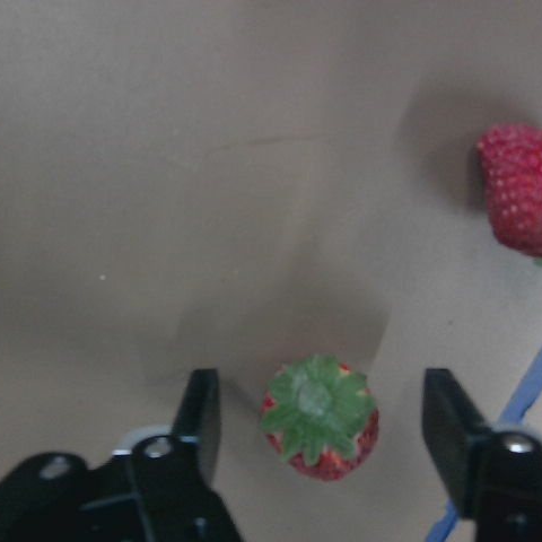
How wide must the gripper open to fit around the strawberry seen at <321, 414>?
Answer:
29 millimetres
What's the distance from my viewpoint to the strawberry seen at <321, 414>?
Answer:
130 millimetres
